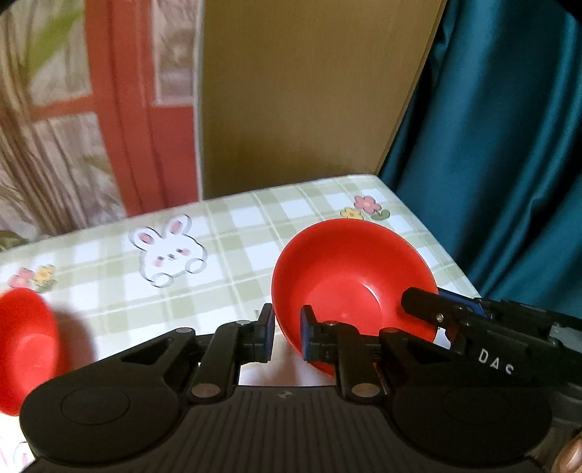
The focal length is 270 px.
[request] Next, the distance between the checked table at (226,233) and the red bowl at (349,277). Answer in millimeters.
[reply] Roughly 129 millimeters.
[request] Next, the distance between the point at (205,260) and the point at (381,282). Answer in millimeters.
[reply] Roughly 155 millimeters.
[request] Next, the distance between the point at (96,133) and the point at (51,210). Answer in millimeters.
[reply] Roughly 141 millimeters.
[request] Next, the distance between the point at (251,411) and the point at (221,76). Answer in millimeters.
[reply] Roughly 293 millimeters.
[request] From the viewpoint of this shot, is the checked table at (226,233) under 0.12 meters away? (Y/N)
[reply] N.
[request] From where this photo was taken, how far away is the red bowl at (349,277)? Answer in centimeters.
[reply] Roughly 21.9 centimeters.
